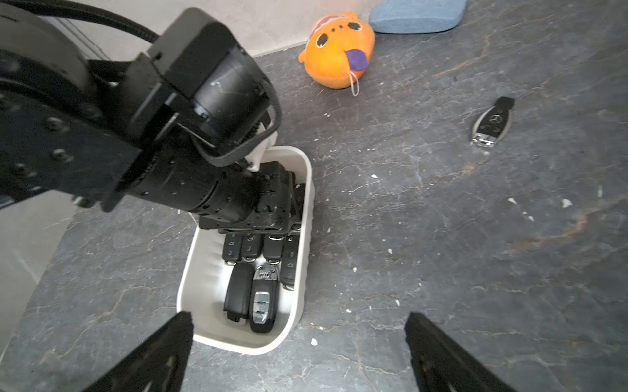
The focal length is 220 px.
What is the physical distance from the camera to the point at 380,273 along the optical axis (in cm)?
27.8

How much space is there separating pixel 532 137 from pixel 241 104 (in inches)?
14.32

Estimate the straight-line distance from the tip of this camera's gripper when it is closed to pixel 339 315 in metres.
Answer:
0.205

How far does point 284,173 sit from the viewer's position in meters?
0.238

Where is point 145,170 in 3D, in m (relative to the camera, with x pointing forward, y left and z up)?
(0.136, 0.097, 0.015)

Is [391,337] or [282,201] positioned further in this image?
[391,337]

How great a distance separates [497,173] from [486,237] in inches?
3.24

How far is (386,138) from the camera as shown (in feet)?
1.143

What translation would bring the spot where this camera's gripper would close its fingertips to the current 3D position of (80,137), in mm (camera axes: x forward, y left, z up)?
(5, 101, 76)

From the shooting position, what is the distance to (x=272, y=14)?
500 millimetres

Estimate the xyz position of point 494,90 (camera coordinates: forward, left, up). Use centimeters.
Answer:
(32.2, -28.2, 14.4)

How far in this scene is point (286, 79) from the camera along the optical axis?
48.3 cm

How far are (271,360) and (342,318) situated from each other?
104 millimetres

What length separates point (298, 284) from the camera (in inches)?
9.50

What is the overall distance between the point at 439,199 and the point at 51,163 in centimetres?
35.0

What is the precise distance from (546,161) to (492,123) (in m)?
0.071

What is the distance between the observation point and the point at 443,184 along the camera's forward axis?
0.967ft

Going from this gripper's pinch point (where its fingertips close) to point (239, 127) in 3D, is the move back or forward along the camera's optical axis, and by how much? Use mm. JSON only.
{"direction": "forward", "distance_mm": 56}

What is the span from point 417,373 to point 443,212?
0.243 meters

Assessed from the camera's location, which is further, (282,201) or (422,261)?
(422,261)

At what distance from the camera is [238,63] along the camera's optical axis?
0.132m

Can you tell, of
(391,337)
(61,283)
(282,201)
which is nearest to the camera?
(282,201)

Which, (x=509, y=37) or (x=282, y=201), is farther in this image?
(x=509, y=37)

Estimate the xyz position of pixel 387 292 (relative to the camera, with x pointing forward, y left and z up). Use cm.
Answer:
(26.7, -10.4, -10.9)

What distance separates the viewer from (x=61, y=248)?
0.510 meters

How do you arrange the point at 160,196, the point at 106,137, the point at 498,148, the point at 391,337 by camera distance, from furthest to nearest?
the point at 498,148, the point at 391,337, the point at 160,196, the point at 106,137

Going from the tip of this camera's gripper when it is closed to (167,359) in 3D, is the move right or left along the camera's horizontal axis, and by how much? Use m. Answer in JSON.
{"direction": "left", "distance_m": 0.048}
